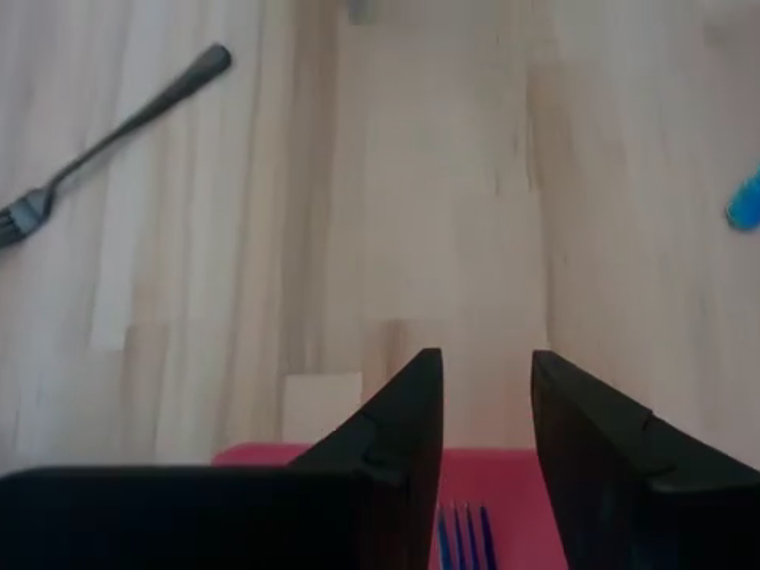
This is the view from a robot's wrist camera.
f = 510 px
The TCP must translate sideways to align with the dark metal fork at (x=3, y=228), by 28.3 cm to the left.
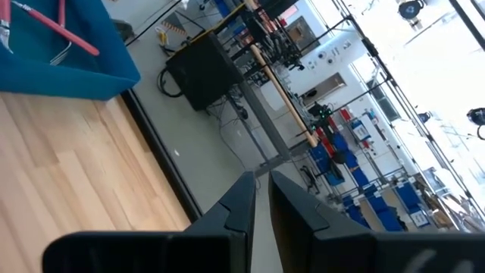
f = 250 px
The TCP must translate sideways to align with the blue bin at (x=89, y=76), by 21.3 cm to the left.
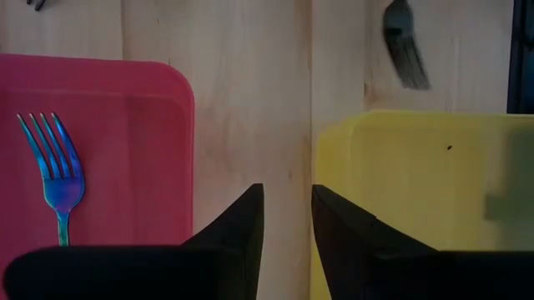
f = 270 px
The TCP must translate sideways to align with the blue-teal fork at (x=63, y=182), by 15.2 cm to the left.
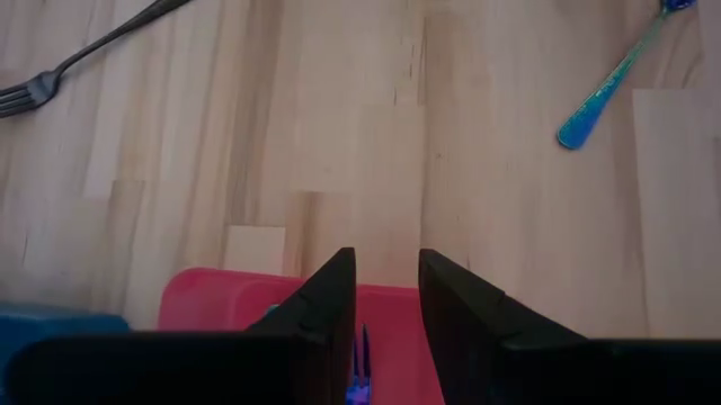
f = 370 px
The TCP must translate sideways to align with the dark fork at (x=24, y=97), by 28.2 cm to the left.
